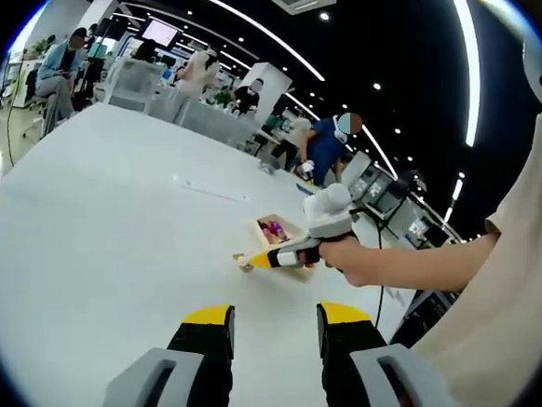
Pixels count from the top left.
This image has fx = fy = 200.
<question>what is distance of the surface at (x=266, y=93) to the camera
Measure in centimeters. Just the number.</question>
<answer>482.6</answer>
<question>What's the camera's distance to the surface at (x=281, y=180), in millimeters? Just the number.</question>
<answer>1138</answer>
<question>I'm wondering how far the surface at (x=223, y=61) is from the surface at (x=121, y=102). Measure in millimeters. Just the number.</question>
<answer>5024</answer>
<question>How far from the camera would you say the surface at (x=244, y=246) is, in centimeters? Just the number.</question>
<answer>42.8</answer>
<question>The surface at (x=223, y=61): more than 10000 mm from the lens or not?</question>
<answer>No.</answer>
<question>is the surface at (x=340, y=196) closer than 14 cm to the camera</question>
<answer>No.</answer>
